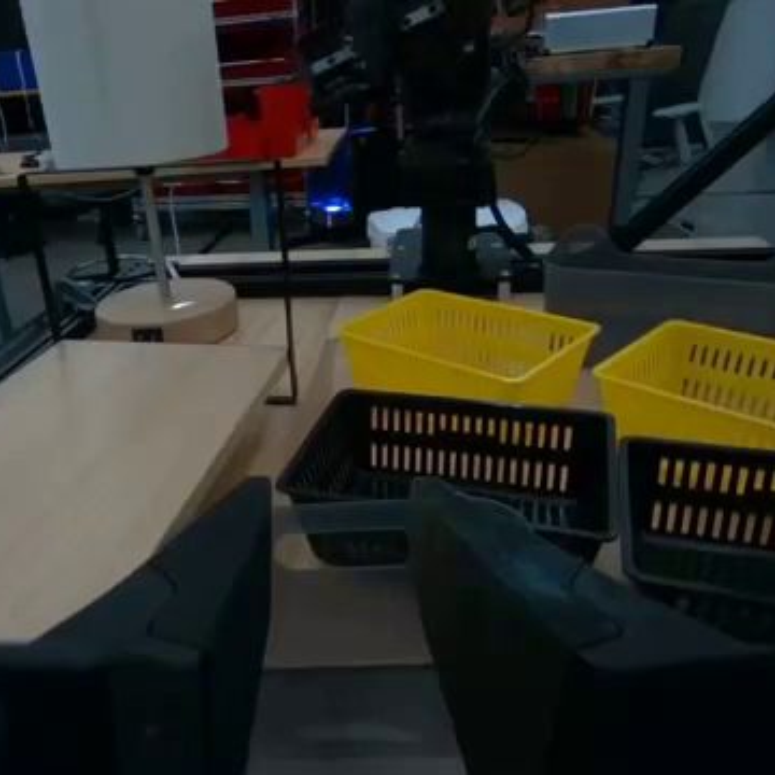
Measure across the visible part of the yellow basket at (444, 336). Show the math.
Actual size ≈ 16.6 cm
Opposite edges: (340, 334), (582, 358)
Size in the image = sqrt((582 - 340)^2 + (358 - 334)^2) = 243 px
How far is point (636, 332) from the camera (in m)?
0.546
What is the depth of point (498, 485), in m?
0.416
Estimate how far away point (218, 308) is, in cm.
64.8
